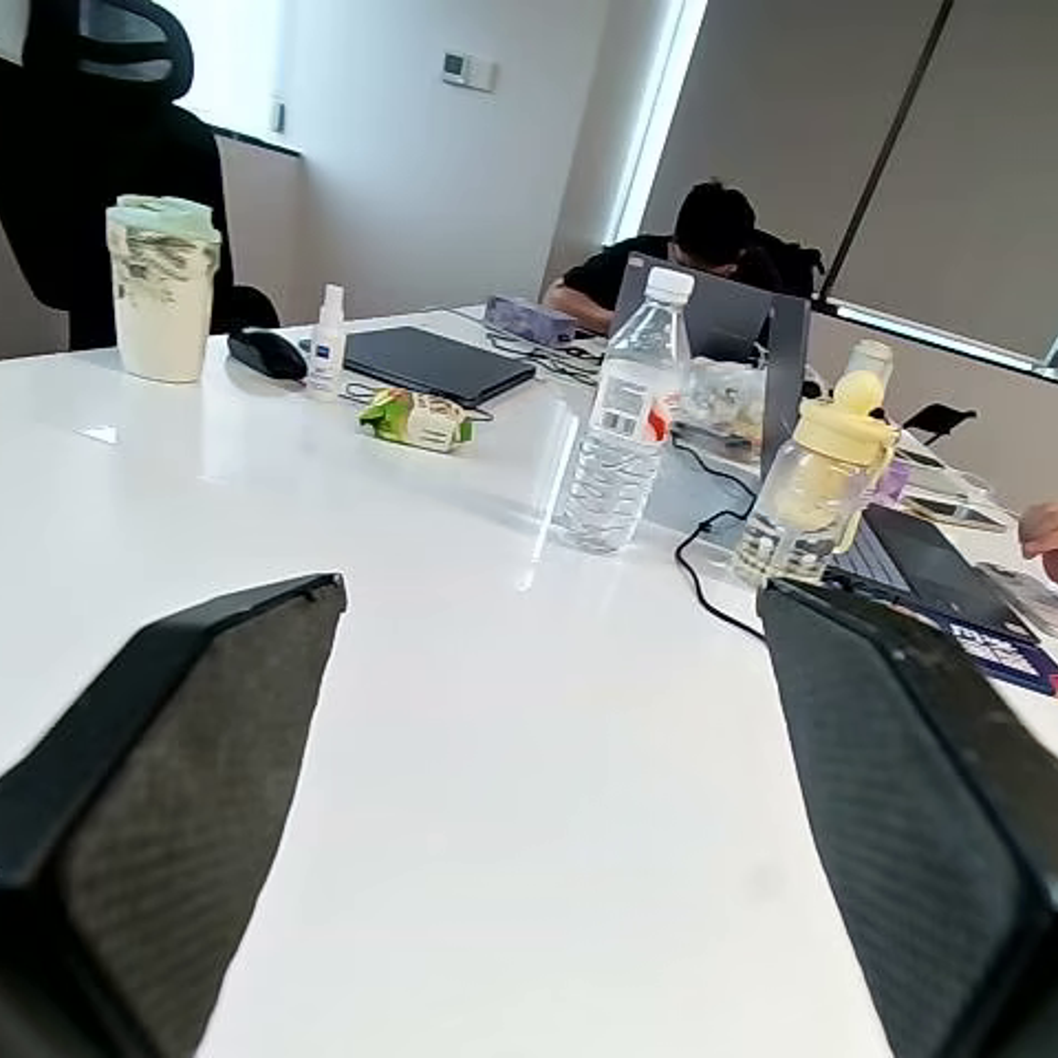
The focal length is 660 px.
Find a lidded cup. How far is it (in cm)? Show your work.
Location: (166, 285)
Edge pixels: (163, 199), (163, 380)
Apparent size = 380 - 199 = 181 px
True size ≈ 17.4 cm
Distance = focal length × true size / apparent size = 660 × 17.4 / 181 = 63.4 cm
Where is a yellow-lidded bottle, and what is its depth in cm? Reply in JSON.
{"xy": [814, 483], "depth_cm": 61.4}
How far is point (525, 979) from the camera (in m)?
0.244
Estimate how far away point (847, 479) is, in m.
0.602
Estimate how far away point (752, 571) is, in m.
0.646
